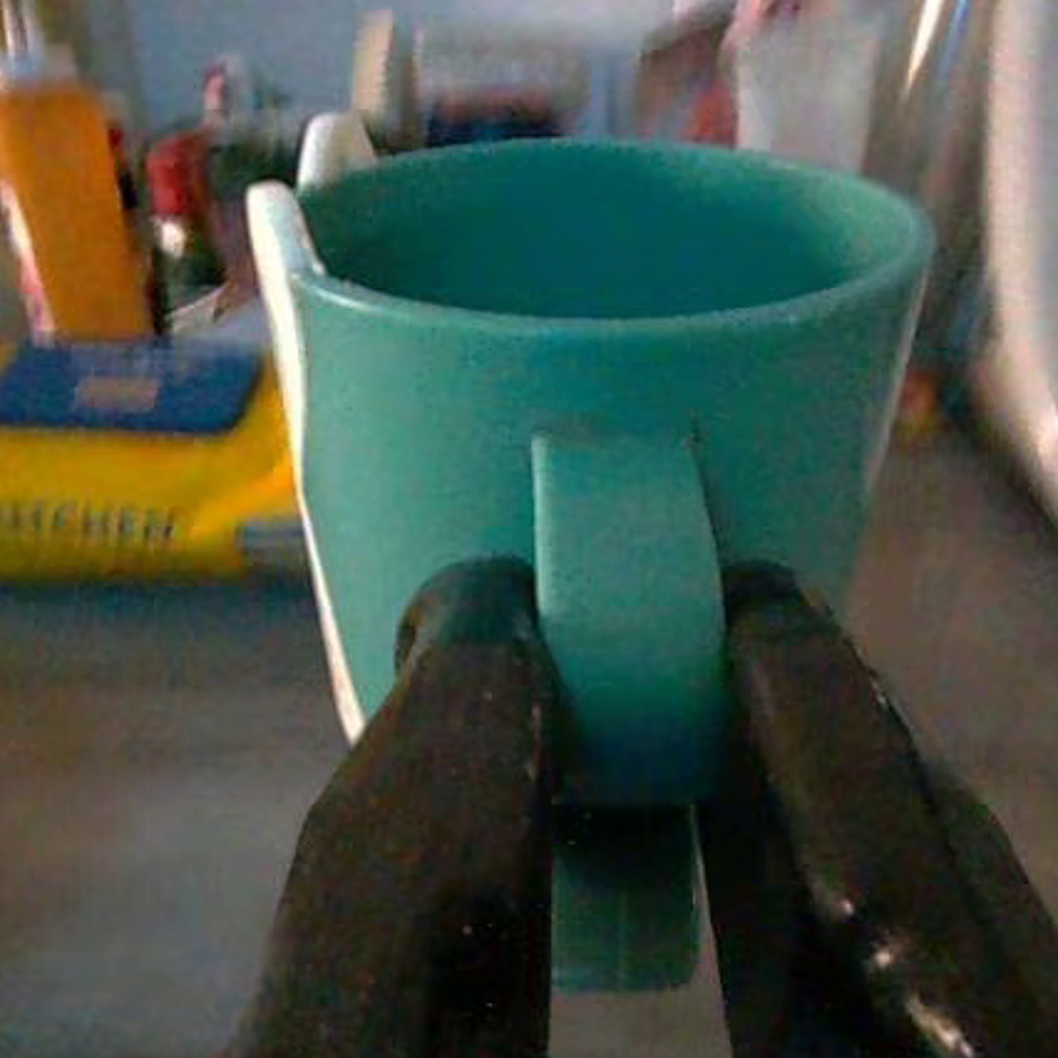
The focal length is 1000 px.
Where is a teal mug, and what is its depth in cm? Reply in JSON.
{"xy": [607, 366], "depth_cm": 8.7}
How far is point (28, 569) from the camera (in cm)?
31.6
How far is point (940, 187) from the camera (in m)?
0.483
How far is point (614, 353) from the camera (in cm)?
8.7
